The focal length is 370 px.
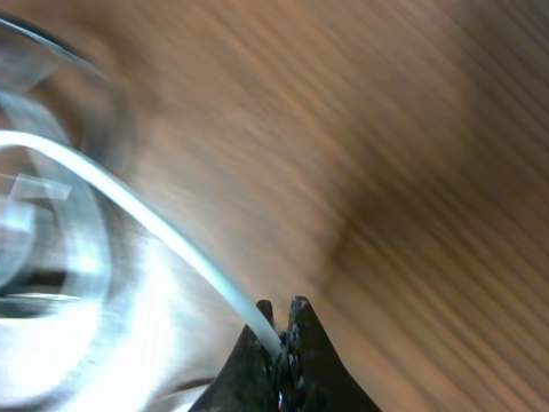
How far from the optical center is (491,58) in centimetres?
13.9

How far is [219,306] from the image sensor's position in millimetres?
145

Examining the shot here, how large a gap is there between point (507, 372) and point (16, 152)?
213 mm

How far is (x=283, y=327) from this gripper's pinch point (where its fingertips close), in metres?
0.054

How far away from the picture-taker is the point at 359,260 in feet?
0.477

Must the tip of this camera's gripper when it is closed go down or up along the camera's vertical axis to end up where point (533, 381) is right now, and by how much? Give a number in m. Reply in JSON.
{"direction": "down", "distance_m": 0.037}

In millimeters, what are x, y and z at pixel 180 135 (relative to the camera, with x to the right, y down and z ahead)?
(-36, -27, 141)

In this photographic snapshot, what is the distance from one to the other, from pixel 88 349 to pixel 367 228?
0.397 ft

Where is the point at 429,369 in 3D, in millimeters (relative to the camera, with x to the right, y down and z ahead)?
(63, 66, 149)

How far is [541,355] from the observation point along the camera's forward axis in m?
0.149

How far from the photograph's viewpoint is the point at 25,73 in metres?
0.139

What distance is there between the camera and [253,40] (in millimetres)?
138

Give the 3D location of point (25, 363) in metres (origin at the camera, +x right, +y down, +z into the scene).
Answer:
(-0.100, 0.063, 0.148)

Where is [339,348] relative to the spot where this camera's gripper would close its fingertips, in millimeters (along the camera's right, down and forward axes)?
(26, 23, 53)

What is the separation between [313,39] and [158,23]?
0.058 metres

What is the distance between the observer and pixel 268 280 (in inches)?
5.75

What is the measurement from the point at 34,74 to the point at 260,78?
0.086 m

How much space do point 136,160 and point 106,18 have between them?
0.054 meters

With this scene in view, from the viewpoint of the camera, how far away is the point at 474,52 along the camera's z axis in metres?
0.139

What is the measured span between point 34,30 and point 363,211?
0.142 metres

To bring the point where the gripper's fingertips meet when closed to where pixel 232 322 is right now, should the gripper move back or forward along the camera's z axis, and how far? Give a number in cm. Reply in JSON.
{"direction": "forward", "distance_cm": 5.1}

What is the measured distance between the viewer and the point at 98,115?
141 mm
